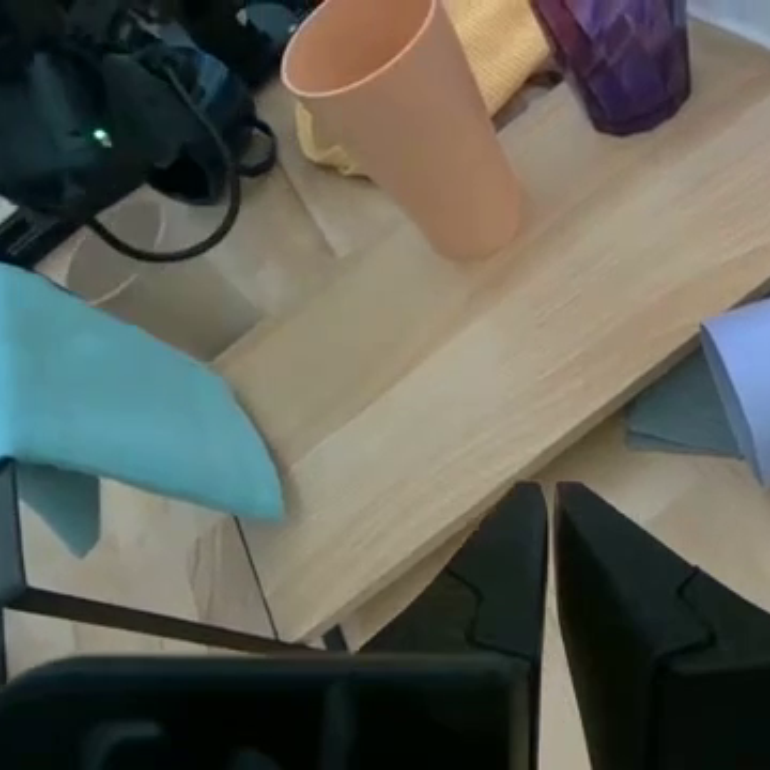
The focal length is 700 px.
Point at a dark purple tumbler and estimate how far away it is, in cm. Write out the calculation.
Position in the image: (617, 39)
Edges: (561, 67), (687, 67)
Apparent size = 687 − 561 = 126 px
Physical size ≈ 6.7 cm
Distance from the camera = focal length × physical size / apparent size = 700 × 6.7 / 126 = 37.2 cm
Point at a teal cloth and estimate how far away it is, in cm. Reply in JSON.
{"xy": [99, 405], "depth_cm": 30.0}
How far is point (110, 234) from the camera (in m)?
0.424
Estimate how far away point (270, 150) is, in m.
0.591
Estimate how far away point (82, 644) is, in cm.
43.9
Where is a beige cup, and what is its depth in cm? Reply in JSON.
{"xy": [379, 82], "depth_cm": 28.3}
